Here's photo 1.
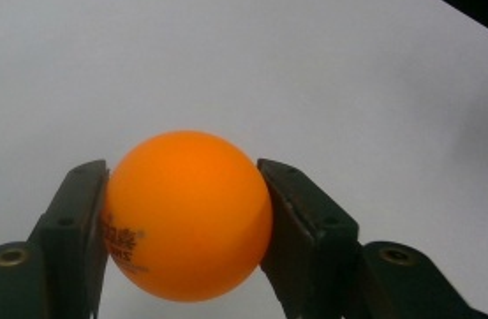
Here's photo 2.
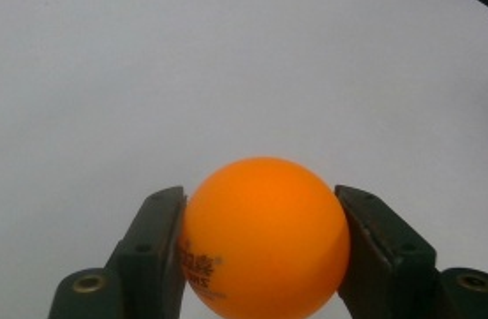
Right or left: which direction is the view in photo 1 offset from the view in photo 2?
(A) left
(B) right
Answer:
B
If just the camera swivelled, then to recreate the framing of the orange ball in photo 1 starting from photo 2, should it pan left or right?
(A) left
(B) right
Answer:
B
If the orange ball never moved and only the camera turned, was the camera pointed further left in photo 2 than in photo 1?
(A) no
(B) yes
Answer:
B
